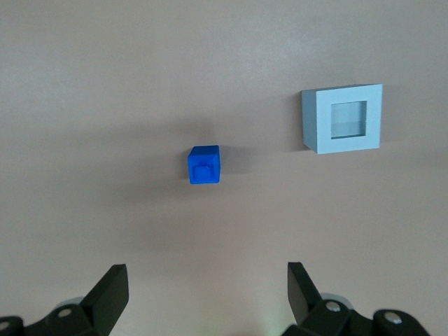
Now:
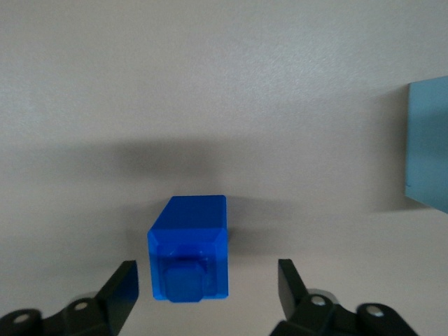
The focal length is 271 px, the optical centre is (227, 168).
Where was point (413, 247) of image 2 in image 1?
[309, 168]
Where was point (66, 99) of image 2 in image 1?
[144, 103]
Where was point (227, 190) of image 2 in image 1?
[219, 143]
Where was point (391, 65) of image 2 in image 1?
[292, 82]
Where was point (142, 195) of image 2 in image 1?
[180, 146]
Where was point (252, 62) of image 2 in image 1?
[228, 83]
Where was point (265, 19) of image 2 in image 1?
[233, 64]
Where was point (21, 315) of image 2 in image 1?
on the gripper
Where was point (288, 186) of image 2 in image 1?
[248, 140]
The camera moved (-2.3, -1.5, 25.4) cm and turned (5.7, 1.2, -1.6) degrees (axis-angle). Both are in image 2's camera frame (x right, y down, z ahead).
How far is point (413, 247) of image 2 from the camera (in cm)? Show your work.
Match in image 1: (309, 168)
Lens distortion: small
With the camera's turn undone = (309, 168) rotated by (-5.7, -1.2, 1.6) degrees = (303, 197)
Disparity in x = 303 − 413 = -110 px
Pixels from centre = 303 − 227 = 76 px
Depth = (focal length × move right − pixels from centre × move ahead) / disparity = (271 × (-2.3) − 76 × 25.4) / (-110) = (-623.3 − 1930.4) / (-110) = -2553.7 / (-110) = 23.2 cm
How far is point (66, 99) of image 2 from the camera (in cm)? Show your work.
Match in image 1: (144, 103)
Lens distortion: small
With the camera's turn undone = (144, 103) rotated by (-5.7, -1.2, 1.6) degrees = (141, 128)
Disparity in x = 141 − 66 = 75 px
Pixels from centre = 141 − 227 = -86 px
Depth = (focal length × move right − pixels from centre × move ahead) / disparity = (271 × (-2.3) − (-86) × 25.4) / 75 = (-623.3 − (-2184.4)) / 75 = 1561.1 / 75 = 20.8 cm
